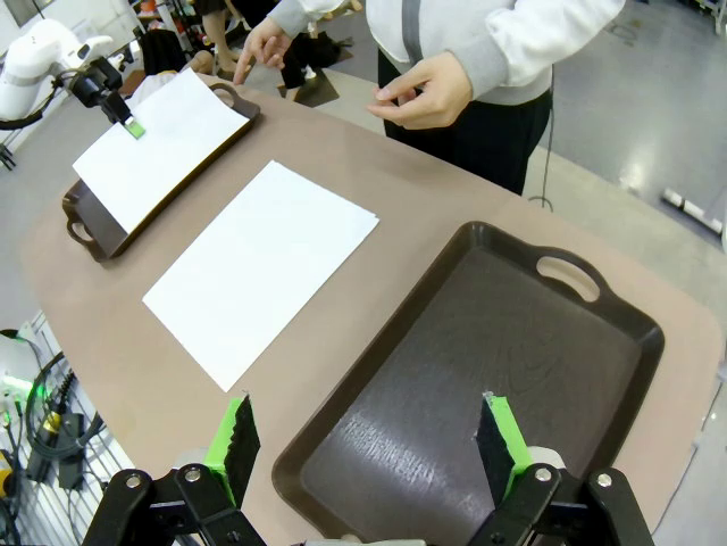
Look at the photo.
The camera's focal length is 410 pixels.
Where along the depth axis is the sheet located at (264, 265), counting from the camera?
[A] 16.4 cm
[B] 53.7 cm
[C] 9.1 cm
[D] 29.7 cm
[B]
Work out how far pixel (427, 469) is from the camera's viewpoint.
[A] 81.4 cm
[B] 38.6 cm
[B]
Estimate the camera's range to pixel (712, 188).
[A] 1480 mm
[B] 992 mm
[A]
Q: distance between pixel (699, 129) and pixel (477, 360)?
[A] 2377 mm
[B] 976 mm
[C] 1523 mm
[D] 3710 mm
[A]
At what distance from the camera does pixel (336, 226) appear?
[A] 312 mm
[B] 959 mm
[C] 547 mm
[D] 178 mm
[C]
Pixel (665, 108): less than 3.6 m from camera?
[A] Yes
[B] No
[A]
